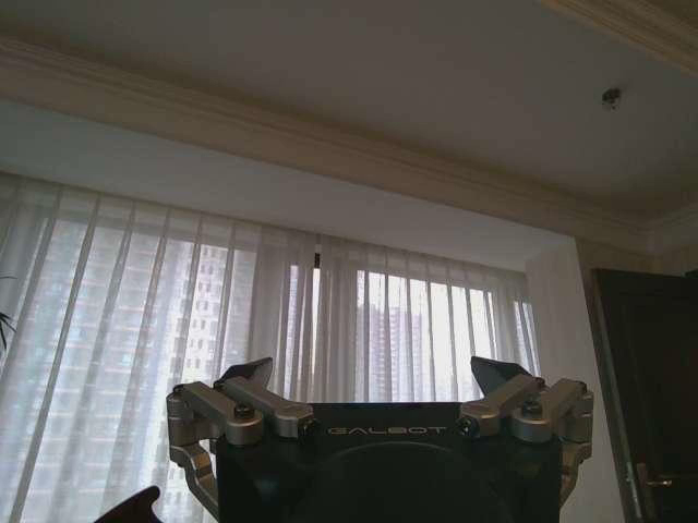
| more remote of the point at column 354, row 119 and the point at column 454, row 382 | point at column 454, row 382 |
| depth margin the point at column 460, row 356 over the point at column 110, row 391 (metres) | 0.95 |
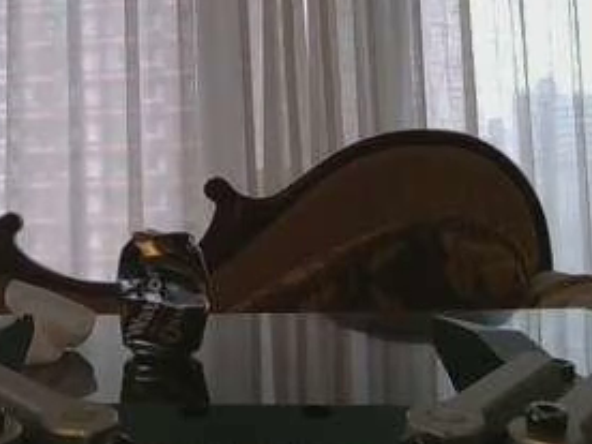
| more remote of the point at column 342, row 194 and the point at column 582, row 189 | point at column 582, row 189 |
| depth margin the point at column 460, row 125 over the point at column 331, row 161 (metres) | 0.59 |
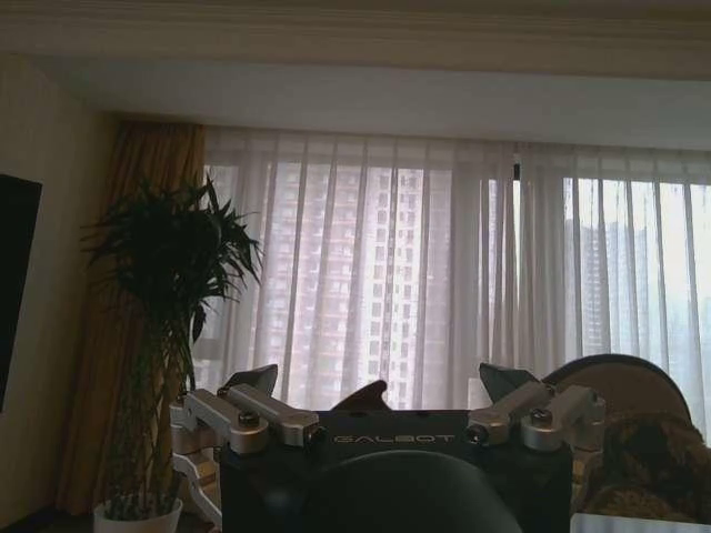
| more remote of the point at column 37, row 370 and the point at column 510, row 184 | point at column 510, row 184 |
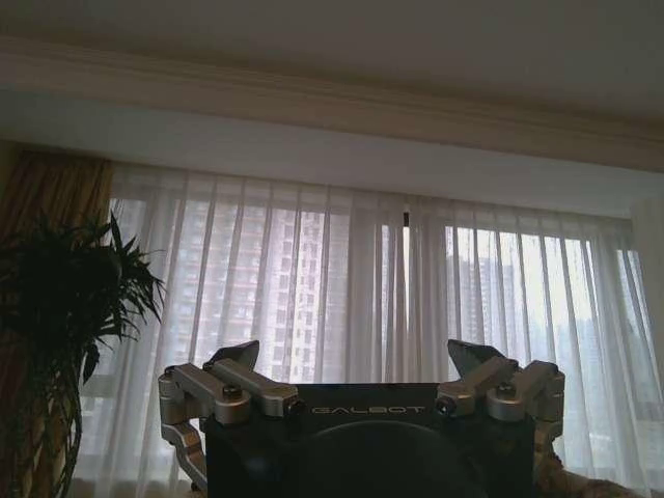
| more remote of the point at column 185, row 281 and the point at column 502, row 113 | point at column 185, row 281 |
